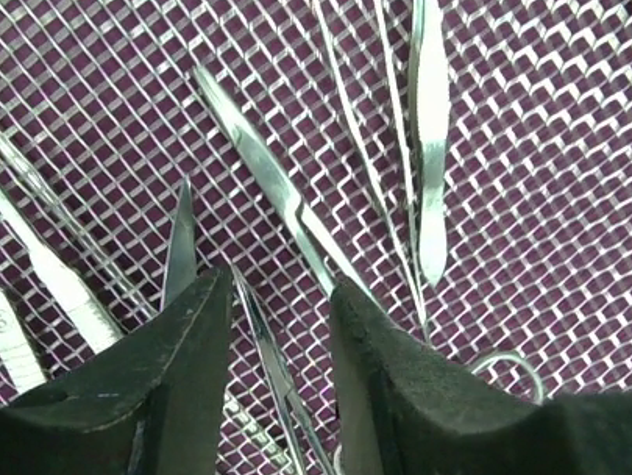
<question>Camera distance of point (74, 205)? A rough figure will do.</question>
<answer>158 millimetres</answer>
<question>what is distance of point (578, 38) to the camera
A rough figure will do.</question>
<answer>160 millimetres</answer>
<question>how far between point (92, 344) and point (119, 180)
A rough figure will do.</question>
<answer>47 millimetres</answer>
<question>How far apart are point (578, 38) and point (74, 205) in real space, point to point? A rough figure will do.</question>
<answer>139 millimetres</answer>
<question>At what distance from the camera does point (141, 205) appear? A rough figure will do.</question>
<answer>159 millimetres</answer>
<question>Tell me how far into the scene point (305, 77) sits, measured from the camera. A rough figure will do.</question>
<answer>154 millimetres</answer>
